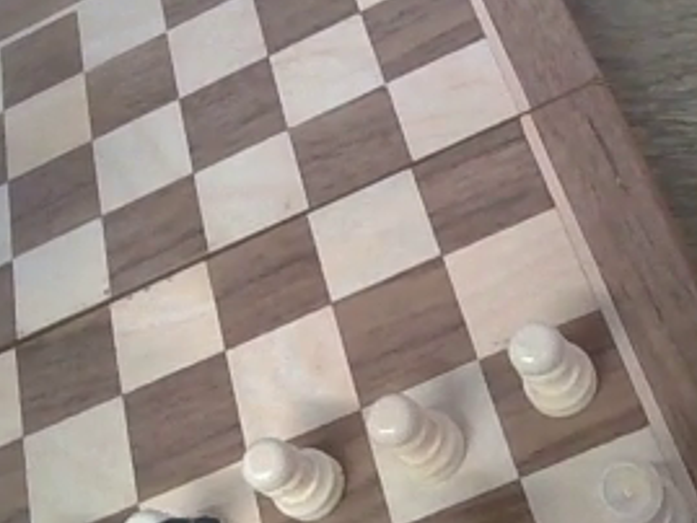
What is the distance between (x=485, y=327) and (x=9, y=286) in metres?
0.15

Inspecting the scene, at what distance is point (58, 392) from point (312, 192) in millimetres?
87

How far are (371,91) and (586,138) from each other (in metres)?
0.07

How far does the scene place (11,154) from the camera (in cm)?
33.0

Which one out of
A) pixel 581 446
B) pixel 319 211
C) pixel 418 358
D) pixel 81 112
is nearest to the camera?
pixel 581 446

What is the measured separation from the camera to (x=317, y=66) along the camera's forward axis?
0.29 meters

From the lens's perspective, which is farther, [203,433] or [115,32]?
[115,32]

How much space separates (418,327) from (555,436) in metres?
0.04

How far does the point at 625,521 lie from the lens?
0.18 metres

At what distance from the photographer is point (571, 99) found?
0.839 ft

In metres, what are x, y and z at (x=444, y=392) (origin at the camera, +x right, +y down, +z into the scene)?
(0.023, 0.030, 0.236)

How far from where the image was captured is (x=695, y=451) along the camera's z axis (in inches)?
8.19

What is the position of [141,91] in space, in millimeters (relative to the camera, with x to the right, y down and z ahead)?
(-64, -53, 319)

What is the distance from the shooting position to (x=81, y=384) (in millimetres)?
279

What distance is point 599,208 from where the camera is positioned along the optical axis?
24.0cm

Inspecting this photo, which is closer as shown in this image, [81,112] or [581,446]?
[581,446]

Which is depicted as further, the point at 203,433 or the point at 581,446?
the point at 203,433

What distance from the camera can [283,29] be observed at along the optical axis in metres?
0.31

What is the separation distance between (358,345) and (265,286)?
3.4 centimetres

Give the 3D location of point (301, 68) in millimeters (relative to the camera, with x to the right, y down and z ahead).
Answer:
(-13, -57, 297)

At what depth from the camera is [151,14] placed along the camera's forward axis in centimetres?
33.4

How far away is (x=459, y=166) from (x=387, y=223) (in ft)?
0.08

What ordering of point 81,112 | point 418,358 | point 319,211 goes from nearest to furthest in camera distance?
point 418,358
point 319,211
point 81,112
